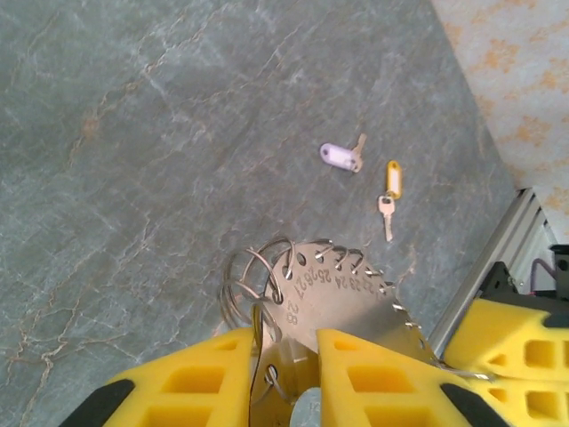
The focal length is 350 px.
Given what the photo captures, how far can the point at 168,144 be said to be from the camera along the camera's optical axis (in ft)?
0.898

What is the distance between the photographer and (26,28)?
9.12 inches

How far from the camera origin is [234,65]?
0.320 meters

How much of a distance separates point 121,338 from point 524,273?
622 mm

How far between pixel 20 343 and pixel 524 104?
2.429 feet

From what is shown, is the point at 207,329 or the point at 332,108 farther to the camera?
the point at 332,108

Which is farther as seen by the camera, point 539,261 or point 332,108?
point 539,261

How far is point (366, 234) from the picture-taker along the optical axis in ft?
1.254

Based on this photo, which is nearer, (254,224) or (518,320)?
(518,320)

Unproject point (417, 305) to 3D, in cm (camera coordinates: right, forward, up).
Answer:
(16.2, 41.1, -10.8)

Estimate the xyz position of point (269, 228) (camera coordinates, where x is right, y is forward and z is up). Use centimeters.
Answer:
(-0.9, 31.4, -1.2)

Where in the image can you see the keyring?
(338, 294)

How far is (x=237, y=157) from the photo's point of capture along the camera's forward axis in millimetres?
307

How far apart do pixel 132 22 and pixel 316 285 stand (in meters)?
0.267

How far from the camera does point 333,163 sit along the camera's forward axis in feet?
1.209

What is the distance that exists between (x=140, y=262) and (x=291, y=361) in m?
0.185

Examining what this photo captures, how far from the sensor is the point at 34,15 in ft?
0.773

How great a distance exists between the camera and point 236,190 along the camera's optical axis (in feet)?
0.986
